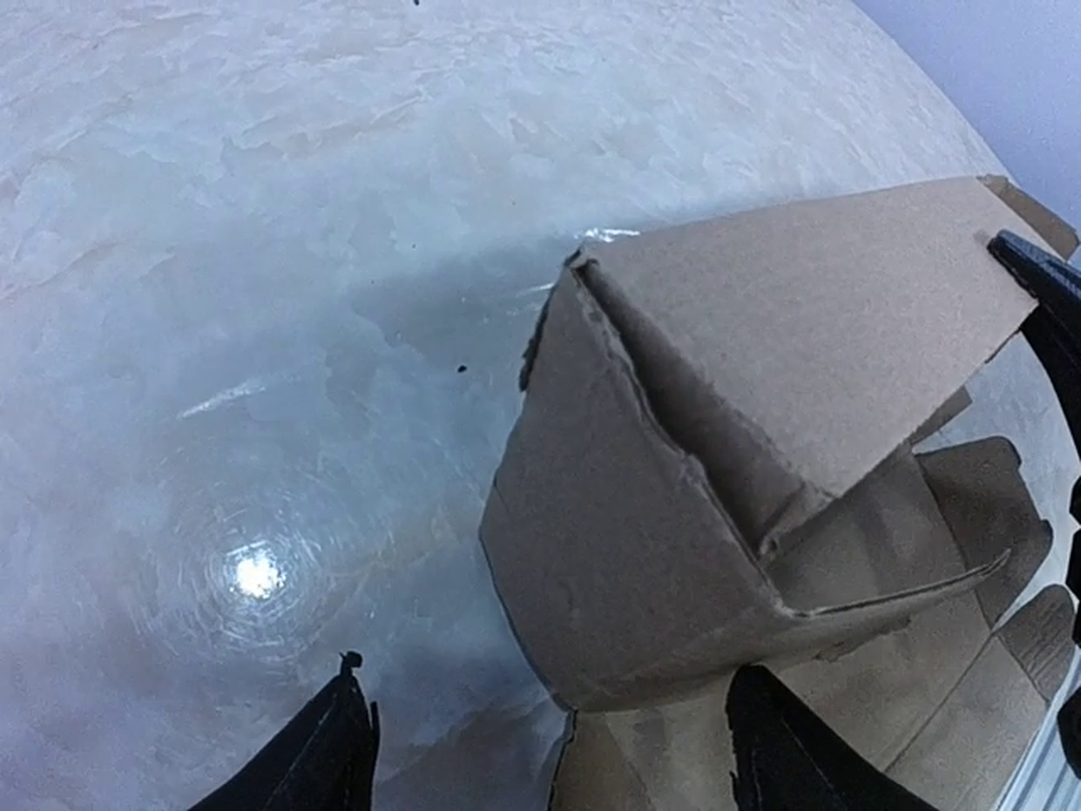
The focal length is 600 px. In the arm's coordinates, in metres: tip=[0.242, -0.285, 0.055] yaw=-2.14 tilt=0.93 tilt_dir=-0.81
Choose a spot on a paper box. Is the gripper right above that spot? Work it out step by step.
Paper box: at (711, 506)
Spot straight below the gripper: (487, 692)
Gap right in the image ≈ 0.007 m
Gap up in the image ≈ 0.025 m
Image right, in the arm's axes = (cos(yaw), sin(yaw)) = (cos(-2.14), sin(-2.14)) = (-0.539, -0.842)
Image up, in the arm's axes = (-sin(yaw), cos(yaw)) = (0.842, -0.539)
Move = gap right × image right + gap up × image up = 0.007 × (-0.539, -0.842) + 0.025 × (0.842, -0.539) = (0.017, -0.019) m
Goal = tip + move = (0.242, -0.285) + (0.017, -0.019) = (0.259, -0.304) m
Length of the move = √(0.017² + (-0.019)²) = 0.025 m
Lined up (within 0.02 m)? 0.025 ≥ 0.02, so no
